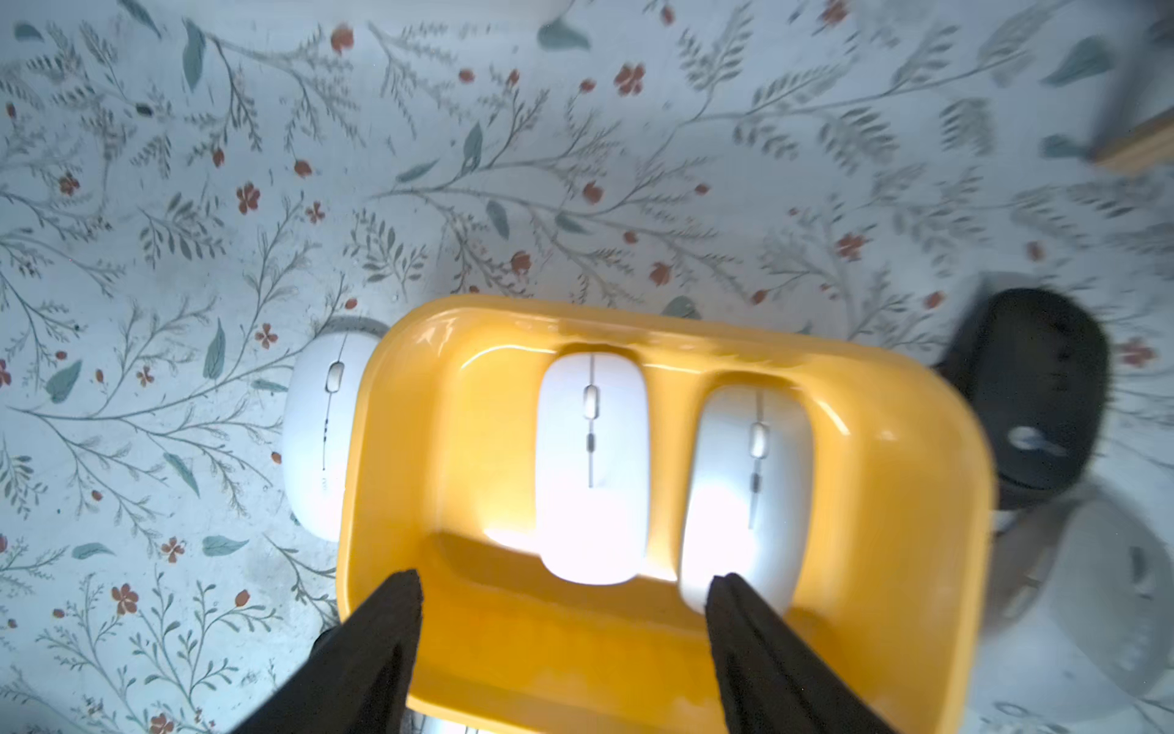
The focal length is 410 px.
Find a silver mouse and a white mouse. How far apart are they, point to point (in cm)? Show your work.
Silver mouse: at (746, 489), depth ≈ 19.3 cm
White mouse: at (589, 470), depth ≈ 20.0 cm
Offset in the image plane ≈ 7.4 cm
Depth offset = 20.0 - 19.3 = 0.7 cm
Distance = √(offset in the image plane² + depth offset²) = √(7.4² + 0.7²) = 7.4 cm
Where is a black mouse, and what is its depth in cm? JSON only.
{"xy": [1035, 395], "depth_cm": 18.5}
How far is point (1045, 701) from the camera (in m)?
0.203
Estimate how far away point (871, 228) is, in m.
0.212
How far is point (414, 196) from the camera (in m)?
0.238
